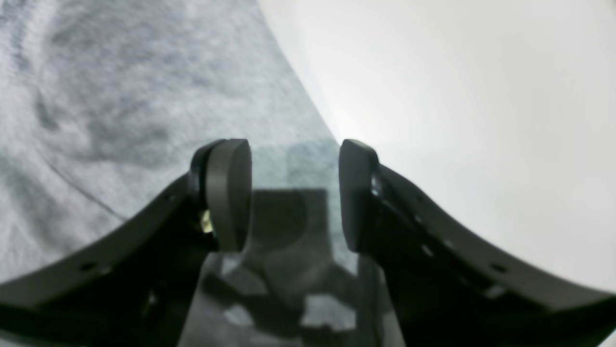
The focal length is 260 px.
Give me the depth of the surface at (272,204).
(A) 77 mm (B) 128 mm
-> (B)
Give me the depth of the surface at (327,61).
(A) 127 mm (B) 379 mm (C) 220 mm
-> (A)
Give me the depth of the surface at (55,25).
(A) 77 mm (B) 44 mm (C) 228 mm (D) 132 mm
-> (D)
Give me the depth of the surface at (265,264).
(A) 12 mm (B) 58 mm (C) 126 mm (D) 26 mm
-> (C)
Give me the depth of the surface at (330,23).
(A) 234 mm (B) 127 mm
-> (B)
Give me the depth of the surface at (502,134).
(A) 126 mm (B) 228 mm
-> (A)
